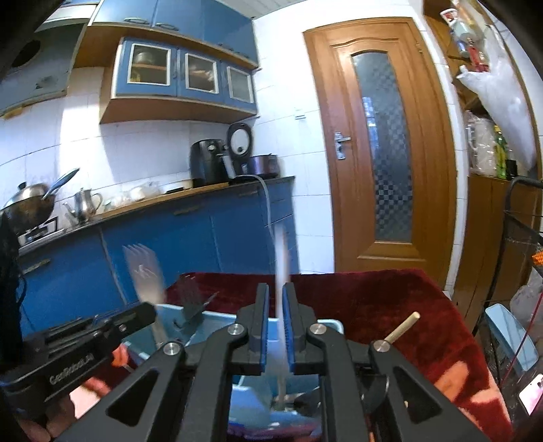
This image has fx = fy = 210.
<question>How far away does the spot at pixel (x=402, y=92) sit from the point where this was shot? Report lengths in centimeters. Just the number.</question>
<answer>85.4</answer>
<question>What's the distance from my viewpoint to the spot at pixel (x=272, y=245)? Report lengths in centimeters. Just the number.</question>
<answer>130.0</answer>
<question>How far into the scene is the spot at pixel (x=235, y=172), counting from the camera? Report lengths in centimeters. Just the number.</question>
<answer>119.4</answer>
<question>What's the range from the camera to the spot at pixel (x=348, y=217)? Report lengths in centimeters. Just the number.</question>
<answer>131.2</answer>
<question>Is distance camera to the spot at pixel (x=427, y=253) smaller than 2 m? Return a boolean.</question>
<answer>true</answer>
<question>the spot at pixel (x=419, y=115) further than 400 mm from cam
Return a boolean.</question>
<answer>true</answer>
